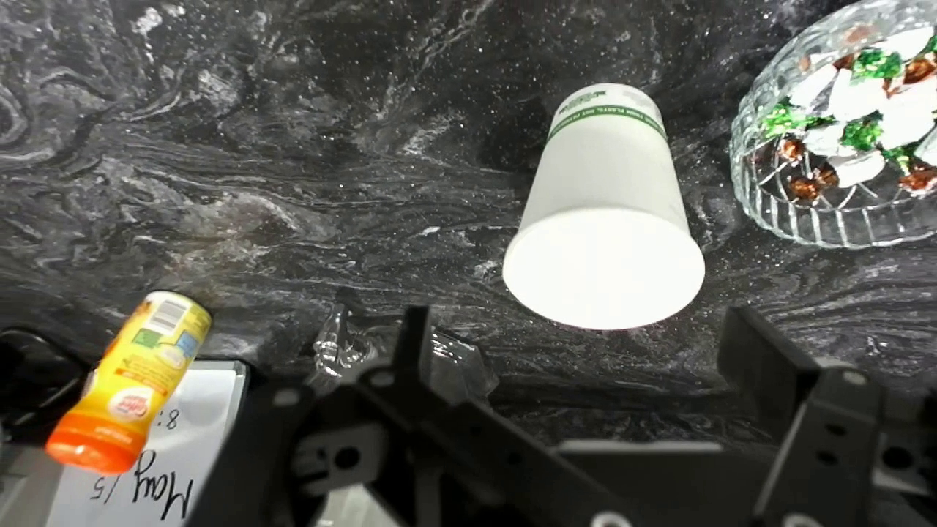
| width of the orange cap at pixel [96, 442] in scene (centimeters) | 4.7 |
